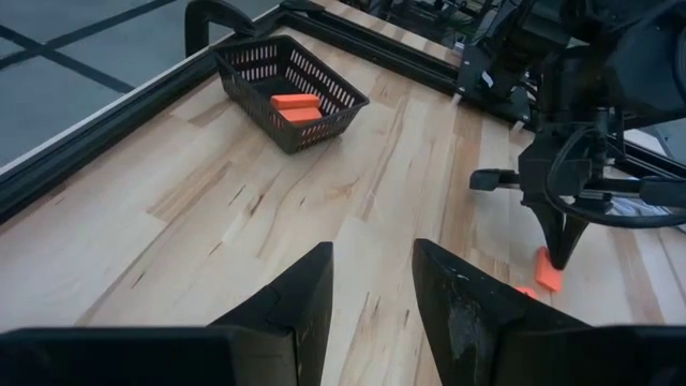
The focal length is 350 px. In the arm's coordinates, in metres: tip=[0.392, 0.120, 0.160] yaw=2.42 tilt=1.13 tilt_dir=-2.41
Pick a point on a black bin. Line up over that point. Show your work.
Black bin: at (270, 68)
Going straight down, the gripper lands: below the image
Error right in the image: about -0.078 m
Error up in the image: about 0.371 m
Image right, in the arm's axes = (cos(yaw), sin(yaw)) = (cos(2.42), sin(2.42)) = (-0.751, 0.661)
Image up, in the arm's axes = (-sin(yaw), cos(yaw)) = (-0.661, -0.751)
Move = error right * image right + error up * image up = -0.078 * (-0.751, 0.661) + 0.371 * (-0.661, -0.751) = (-0.187, -0.330) m
Target = tip + move = (0.392, 0.120) + (-0.187, -0.330) = (0.205, -0.210) m
Distance to move = sqrt((-0.187)^2 + (-0.330)^2) = 0.379 m
Lined up already (within 0.02 m)? 0.379 >= 0.02, so no
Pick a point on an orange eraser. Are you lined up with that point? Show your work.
Orange eraser: at (549, 277)
Going straight down, the gripper lands: below the image
Error right in the image: about 0.248 m
Error up in the image: about 0.127 m
Image right, in the arm's axes = (cos(yaw), sin(yaw)) = (cos(2.42), sin(2.42)) = (-0.751, 0.661)
Image up, in the arm's axes = (-sin(yaw), cos(yaw)) = (-0.661, -0.751)
Move = error right * image right + error up * image up = 0.248 * (-0.751, 0.661) + 0.127 * (-0.661, -0.751) = (-0.270, 0.069) m
Target = tip + move = (0.392, 0.120) + (-0.270, 0.069) = (0.122, 0.189) m
Distance to move = sqrt((-0.270)^2 + 0.069^2) = 0.279 m
Lined up (within 0.02 m)? 0.279 >= 0.02, so no
